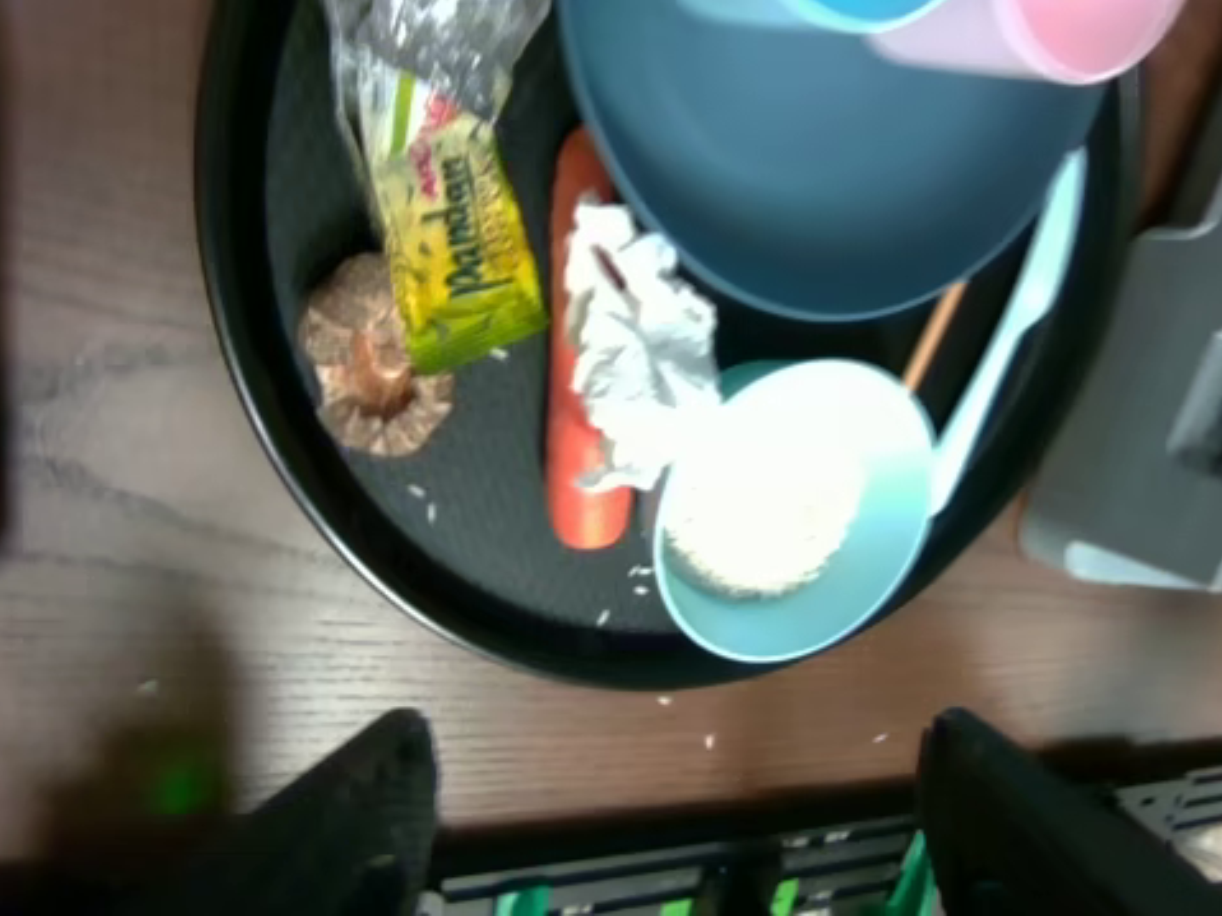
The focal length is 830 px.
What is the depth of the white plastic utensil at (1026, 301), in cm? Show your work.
Real size ≈ 16.3 cm
Opposite edges: (936, 510), (1086, 166)
Apparent size = √((1086 − 936)² + (510 − 166)²) = 375 px
Depth = focal length × real size ÷ apparent size = 830 × 16.3 ÷ 375 = 36.1 cm
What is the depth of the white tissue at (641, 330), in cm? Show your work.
Real size ≈ 7.8 cm
Opposite edges: (637, 231), (649, 488)
Apparent size = √((649 − 637)² + (488 − 231)²) = 257 px
Depth = focal length × real size ÷ apparent size = 830 × 7.8 ÷ 257 = 25.2 cm
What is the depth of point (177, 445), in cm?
25.4
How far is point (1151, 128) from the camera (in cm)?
37.2
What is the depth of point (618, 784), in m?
0.380
